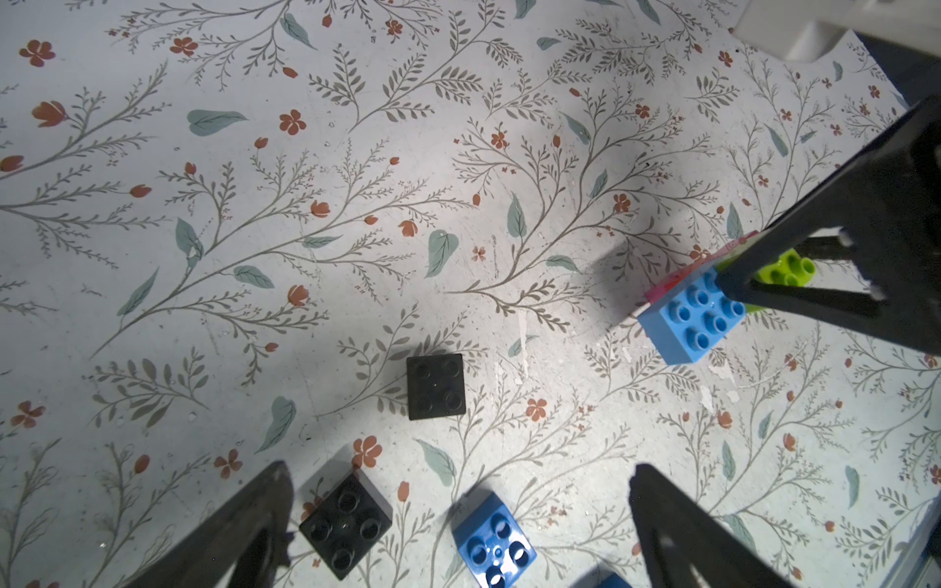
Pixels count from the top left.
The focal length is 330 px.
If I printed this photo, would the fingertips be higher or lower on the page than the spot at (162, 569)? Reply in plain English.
The fingertips are higher in the photo.
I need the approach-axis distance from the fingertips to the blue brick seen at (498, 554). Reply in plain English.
32 millimetres along the approach axis.
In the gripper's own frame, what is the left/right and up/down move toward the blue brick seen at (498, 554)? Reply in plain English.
The in-plane displacement from the gripper axis to the blue brick seen at (498, 554) amounts to 14 millimetres right and 101 millimetres down.
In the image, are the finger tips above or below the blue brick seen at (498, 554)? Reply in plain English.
The finger tips appear above the blue brick seen at (498, 554) in the image.
